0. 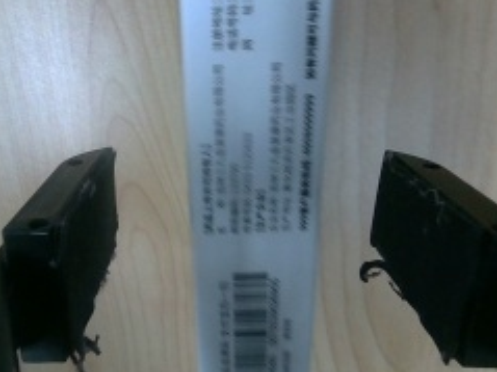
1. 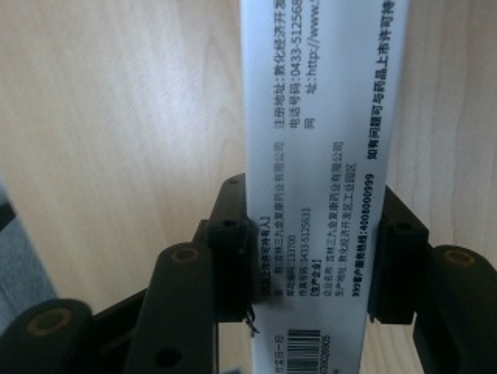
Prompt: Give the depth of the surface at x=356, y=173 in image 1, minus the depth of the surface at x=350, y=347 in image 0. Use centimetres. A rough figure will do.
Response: -18 centimeters

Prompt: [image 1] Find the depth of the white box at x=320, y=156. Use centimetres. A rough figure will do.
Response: 7 centimeters

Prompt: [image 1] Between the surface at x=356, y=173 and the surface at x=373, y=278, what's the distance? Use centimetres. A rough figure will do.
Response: 3 centimeters

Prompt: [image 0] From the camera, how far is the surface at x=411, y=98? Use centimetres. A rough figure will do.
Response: 19 centimeters

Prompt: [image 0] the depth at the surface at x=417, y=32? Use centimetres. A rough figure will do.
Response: 18 centimeters

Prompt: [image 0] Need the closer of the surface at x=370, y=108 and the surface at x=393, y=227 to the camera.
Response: the surface at x=393, y=227

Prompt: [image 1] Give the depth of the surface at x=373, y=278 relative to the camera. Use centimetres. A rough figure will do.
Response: 8 centimeters

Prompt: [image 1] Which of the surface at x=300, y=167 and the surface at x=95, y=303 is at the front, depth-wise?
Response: the surface at x=300, y=167

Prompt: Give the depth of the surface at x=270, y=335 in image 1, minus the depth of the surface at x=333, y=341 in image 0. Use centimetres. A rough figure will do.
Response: -16 centimeters

